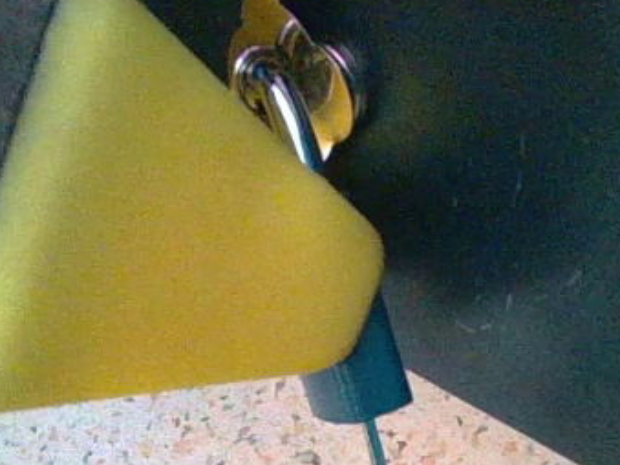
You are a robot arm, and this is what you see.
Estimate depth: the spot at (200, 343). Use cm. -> The camera is 6.4cm from the spot at (200, 343).
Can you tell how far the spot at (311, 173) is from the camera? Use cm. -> The spot at (311, 173) sits about 6.9cm away.
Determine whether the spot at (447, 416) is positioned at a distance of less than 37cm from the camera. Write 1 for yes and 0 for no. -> 1
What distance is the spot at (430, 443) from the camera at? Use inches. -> About 6.0in from the camera.
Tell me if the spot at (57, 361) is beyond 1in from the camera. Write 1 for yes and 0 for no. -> 1
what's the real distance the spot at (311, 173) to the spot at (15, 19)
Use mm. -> It comes to 27mm.
